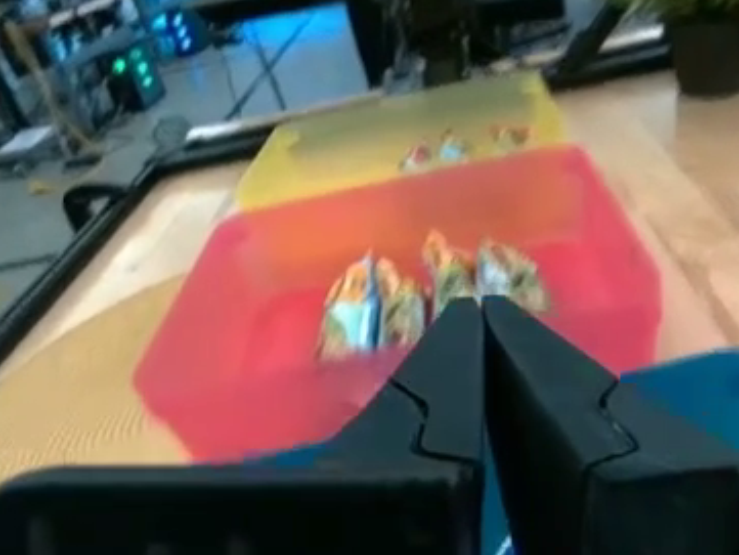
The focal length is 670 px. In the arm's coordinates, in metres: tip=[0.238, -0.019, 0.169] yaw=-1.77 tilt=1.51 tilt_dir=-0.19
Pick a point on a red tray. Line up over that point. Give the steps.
Red tray: pixel (533, 201)
Going straight down, the gripper lands: below the image
Offset right in the image ≈ 0.045 m
Offset up in the image ≈ 0.335 m
Image right, in the arm's axes = (cos(yaw), sin(yaw)) = (cos(-1.77), sin(-1.77)) = (-0.198, -0.980)
Image up, in the arm's axes = (-sin(yaw), cos(yaw)) = (0.980, -0.198)
Move = offset right · image right + offset up · image up = 0.045 · (-0.198, -0.980) + 0.335 · (0.980, -0.198) = (0.319, -0.110) m
Target = tip + move = (0.238, -0.019) + (0.319, -0.110) = (0.557, -0.129) m
Distance to move = √(0.319² + (-0.110)²) = 0.337 m
Lined up before the move (within 0.02 m)? 0.337 ≥ 0.02, so no
